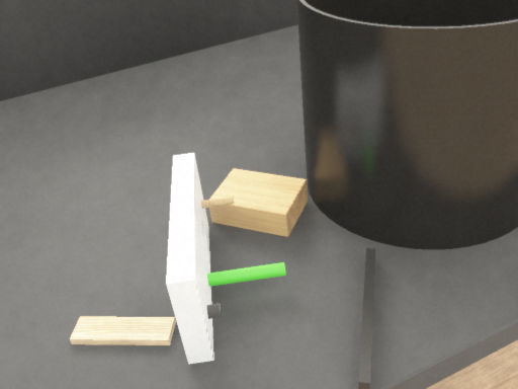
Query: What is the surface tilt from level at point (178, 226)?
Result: approx. 0°
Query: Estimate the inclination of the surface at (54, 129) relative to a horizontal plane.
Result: approx. 0°
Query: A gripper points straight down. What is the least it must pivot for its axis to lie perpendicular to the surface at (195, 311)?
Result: approx. 90°
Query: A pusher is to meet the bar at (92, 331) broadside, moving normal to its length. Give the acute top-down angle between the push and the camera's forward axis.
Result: approx. 5°
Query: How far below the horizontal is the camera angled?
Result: approx. 36°
